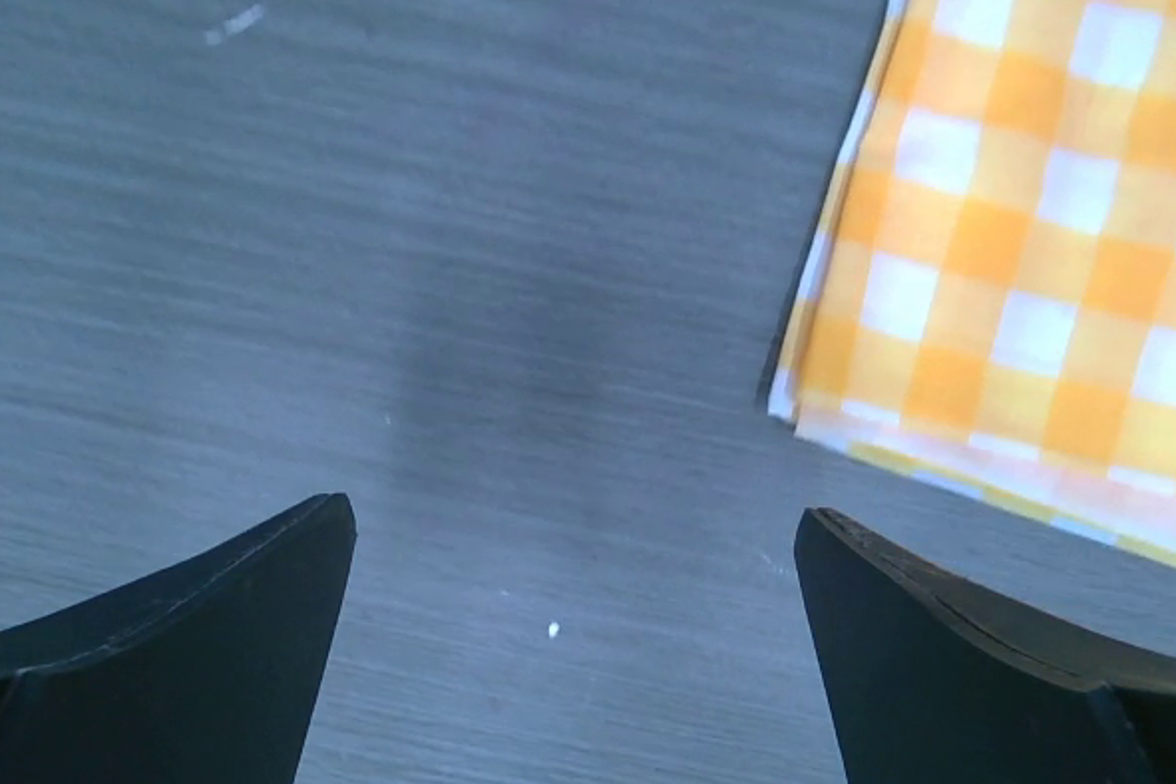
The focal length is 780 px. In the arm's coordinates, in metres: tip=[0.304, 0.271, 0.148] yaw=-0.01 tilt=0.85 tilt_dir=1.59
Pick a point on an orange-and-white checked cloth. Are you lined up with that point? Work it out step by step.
Orange-and-white checked cloth: at (1003, 335)
Where the gripper would land if it went straight down: (586, 474)
Error right in the picture ≈ 0.145 m
Error up in the picture ≈ 0.050 m
Picture right, in the arm's axes = (cos(yaw), sin(yaw)) = (cos(-0.01), sin(-0.01)) = (1.000, -0.010)
Picture up, in the arm's axes = (-sin(yaw), cos(yaw)) = (0.010, 1.000)
Move = error right × picture right + error up × picture up = 0.145 × (1.000, -0.010) + 0.050 × (0.010, 1.000) = (0.145, 0.049) m
New position = tip + move = (0.304, 0.271) + (0.145, 0.049) = (0.449, 0.320) m
Distance to move = √(0.145² + 0.049²) = 0.153 m
Lined up (within 0.02 m)? 0.153 ≥ 0.02, so no
